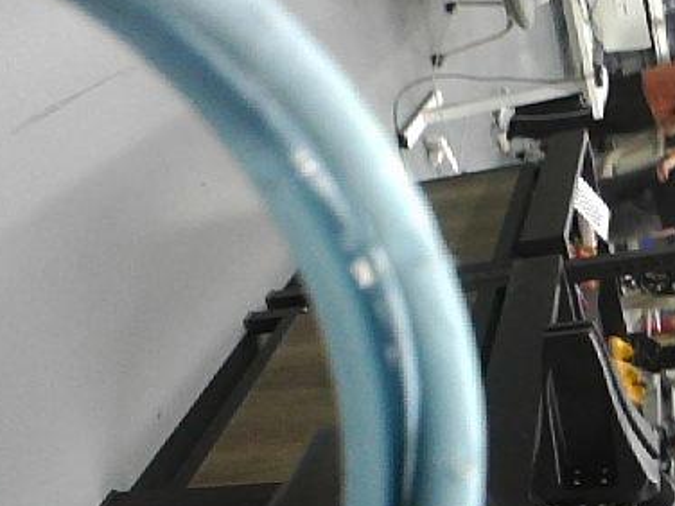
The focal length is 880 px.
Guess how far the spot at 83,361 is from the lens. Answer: I'd estimate 150.8 cm.
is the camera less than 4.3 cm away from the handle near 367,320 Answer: Nope
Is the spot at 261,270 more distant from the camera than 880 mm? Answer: Yep
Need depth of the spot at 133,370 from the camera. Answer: The camera is 162.7 cm from the spot at 133,370.
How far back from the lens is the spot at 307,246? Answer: Around 7.5 cm.
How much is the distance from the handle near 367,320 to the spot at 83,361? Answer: They're about 150.5 cm apart.
